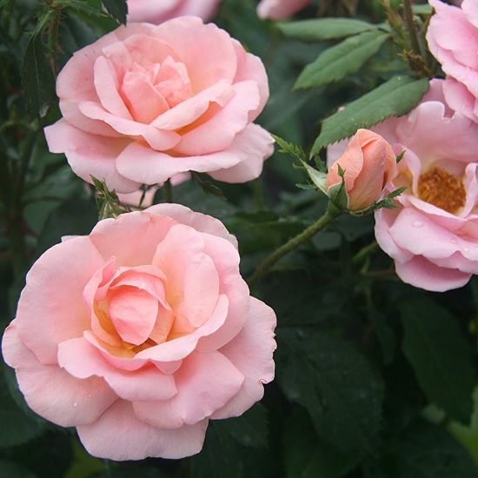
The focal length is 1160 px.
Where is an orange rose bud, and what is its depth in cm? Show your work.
Position in the image: (364, 169)
Opposite edges: (349, 209), (375, 133)
Apparent span = √((375 - 349)² + (209 - 133)²) = 80 px
Actual span ≈ 2.7 cm
Distance = focal length × actual span / apparent span = 1160 × 2.7 / 80 = 39.1 cm
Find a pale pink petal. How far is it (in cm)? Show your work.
Position in the image: (138, 436)
Opposite edges: (79, 433), (202, 441)
Apparent span = √((202 - 79)² + (441 - 433)²) = 123 px
Actual span ≈ 3.9 cm
Distance = focal length × actual span / apparent span = 1160 × 3.9 / 123 = 36.8 cm
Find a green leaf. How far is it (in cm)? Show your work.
Position in the image: (331, 387)
Opposite edges: (286, 328), (375, 445)
Apparent span = √((375 - 286)² + (445 - 328)²) = 147 px
Actual span ≈ 6.1 cm
Distance = focal length × actual span / apparent span = 1160 × 6.1 / 147 = 48.1 cm
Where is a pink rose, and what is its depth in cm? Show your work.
Position in the image: (162, 107)
Opposite edges: (45, 129), (266, 100)
Apparent span = √((266 - 45)² + (129 - 100)²) = 223 px
Actual span ≈ 8.0 cm
Distance = focal length × actual span / apparent span = 1160 × 8.0 / 223 = 41.6 cm
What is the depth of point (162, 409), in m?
0.367
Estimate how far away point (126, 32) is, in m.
0.438
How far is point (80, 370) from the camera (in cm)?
36.3
